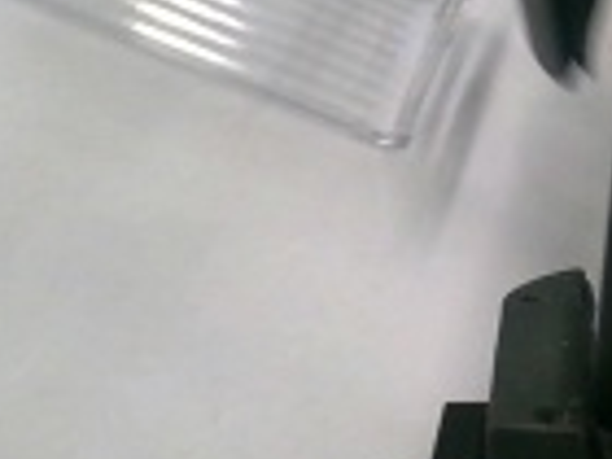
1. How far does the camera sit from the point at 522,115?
Around 13.8 in
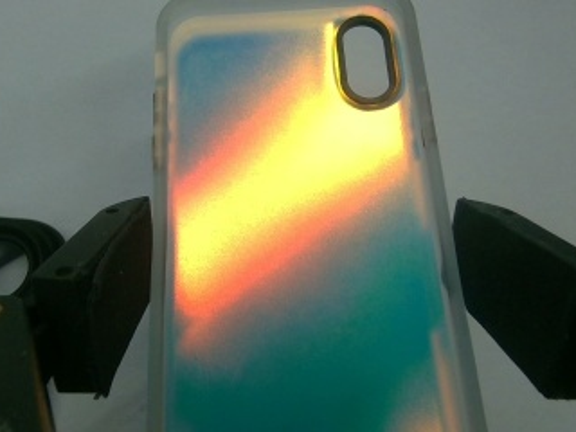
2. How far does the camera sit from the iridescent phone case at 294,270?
Around 3.4 in
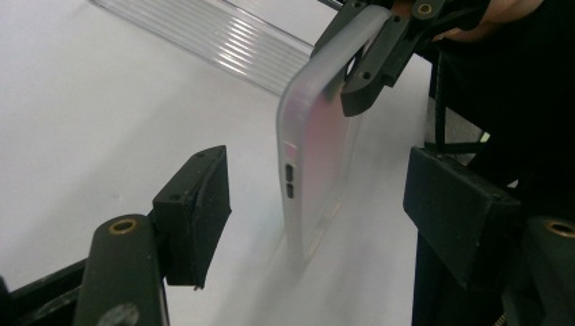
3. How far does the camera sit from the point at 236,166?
Around 10.1 in
